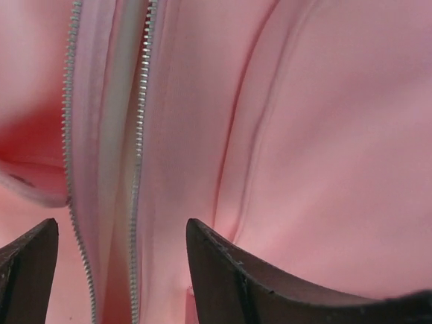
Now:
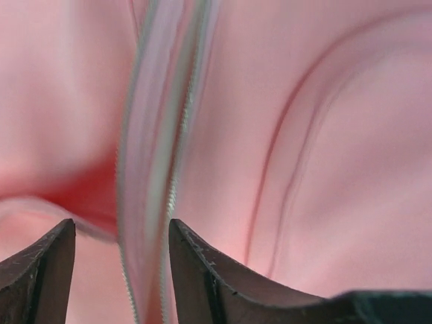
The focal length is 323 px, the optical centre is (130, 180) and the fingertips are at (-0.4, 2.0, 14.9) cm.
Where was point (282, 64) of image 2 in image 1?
out of view
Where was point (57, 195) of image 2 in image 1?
out of view
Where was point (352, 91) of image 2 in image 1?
[326, 8]
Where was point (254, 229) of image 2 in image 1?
[222, 177]
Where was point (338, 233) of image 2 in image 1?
[309, 177]
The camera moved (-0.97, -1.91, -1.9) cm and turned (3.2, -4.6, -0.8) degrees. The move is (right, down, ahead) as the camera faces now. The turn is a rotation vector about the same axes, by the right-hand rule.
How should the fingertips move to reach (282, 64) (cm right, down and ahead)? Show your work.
Match in image 1: out of view, so can't triangulate
Depth by eye ≈ 14.6 cm
Right of the camera = (x - centre x) × depth / focal length = (282 - 130) × 14.6 / 323 = 6.9 cm
Down from the camera = (y - centre y) × depth / focal length = (64 - 180) × 14.6 / 323 = -5.2 cm
Offset = (right, down, depth) - fingertips = (6.9, -5.2, 14.6) - (-0.4, 2.0, 14.9) = (7.3, -7.2, -0.3) cm
Between the fingers? no
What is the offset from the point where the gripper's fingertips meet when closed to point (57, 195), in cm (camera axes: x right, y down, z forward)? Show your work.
Match in image 1: out of view, so can't triangulate
Depth by eye ≈ 20.5 cm
Right of the camera = (x - centre x) × depth / focal length = (57 - 130) × 20.5 / 323 = -4.6 cm
Down from the camera = (y - centre y) × depth / focal length = (195 - 180) × 20.5 / 323 = 1.0 cm
Offset = (right, down, depth) - fingertips = (-4.6, 1.0, 20.5) - (-0.4, 2.0, 14.9) = (-4.2, -1.0, 5.6) cm
Between the fingers? no
